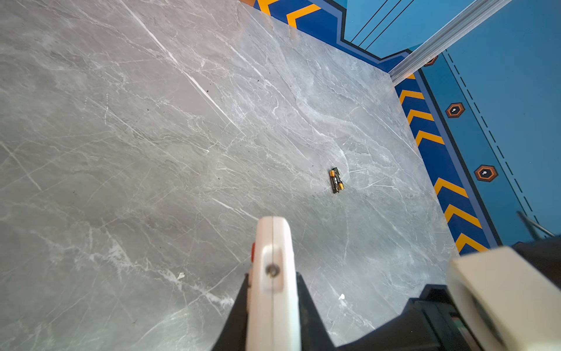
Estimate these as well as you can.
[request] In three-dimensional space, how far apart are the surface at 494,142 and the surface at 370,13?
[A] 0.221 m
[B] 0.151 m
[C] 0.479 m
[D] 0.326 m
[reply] C
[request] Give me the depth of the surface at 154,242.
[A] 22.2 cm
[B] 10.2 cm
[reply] A
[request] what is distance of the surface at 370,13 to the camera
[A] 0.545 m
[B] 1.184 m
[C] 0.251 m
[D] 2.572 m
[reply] A
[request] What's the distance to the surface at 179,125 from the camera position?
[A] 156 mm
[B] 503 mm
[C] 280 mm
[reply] C
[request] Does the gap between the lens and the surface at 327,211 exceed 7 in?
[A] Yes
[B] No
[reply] A
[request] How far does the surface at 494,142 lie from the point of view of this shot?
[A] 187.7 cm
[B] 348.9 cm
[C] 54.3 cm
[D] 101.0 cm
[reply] C
